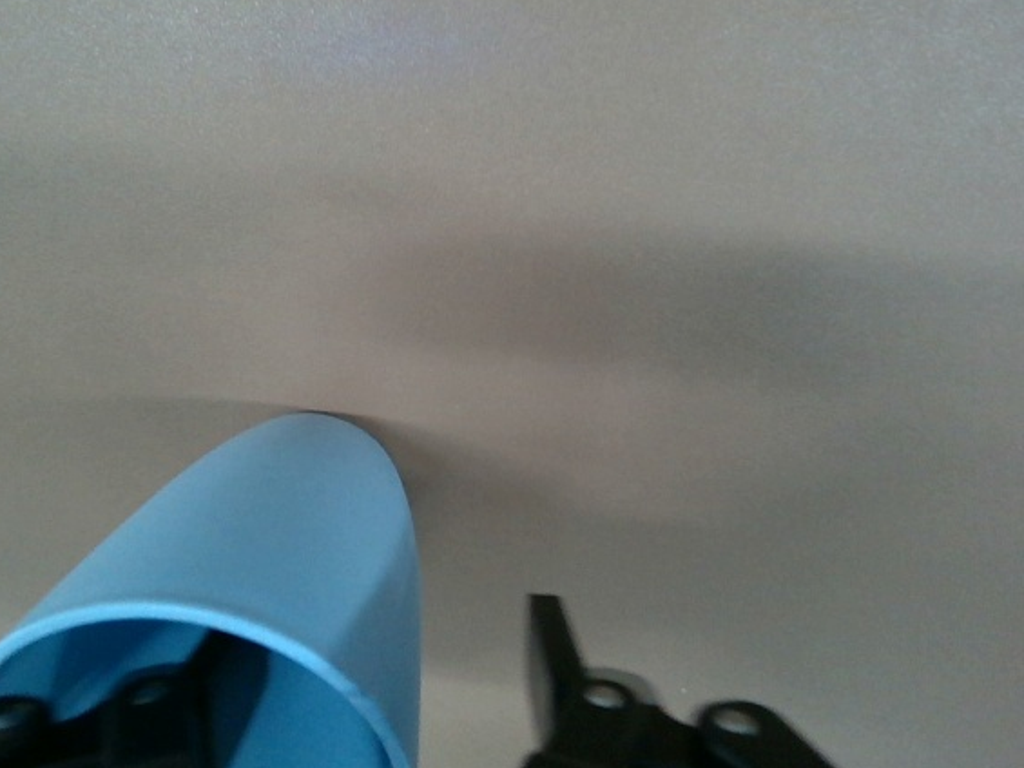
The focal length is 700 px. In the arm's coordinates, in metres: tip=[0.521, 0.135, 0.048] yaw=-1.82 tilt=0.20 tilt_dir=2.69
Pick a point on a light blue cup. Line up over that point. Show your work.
Light blue cup: pixel (276, 544)
Going straight down, the gripper lands at: (417, 520)
Gap right in the picture ~ -0.018 m
Gap up in the picture ~ 0.041 m, ignoring height (the point only appears below the landing spot because of the viewpoint)
Picture right, in the arm's axes = (cos(yaw), sin(yaw)) = (cos(-1.82), sin(-1.82)) = (-0.247, -0.969)
Picture up, in the arm's axes = (-sin(yaw), cos(yaw)) = (0.969, -0.247)
Move = gap right * picture right + gap up * picture up = -0.018 * (-0.247, -0.969) + 0.041 * (0.969, -0.247) = (0.044, 0.007) m
Goal = tip + move = (0.521, 0.135) + (0.044, 0.007) = (0.565, 0.142) m
Distance to move = sqrt(0.044**2 + 0.007**2) = 0.045 m
Lined up already (within 0.02 m)? 0.045 >= 0.02, so no
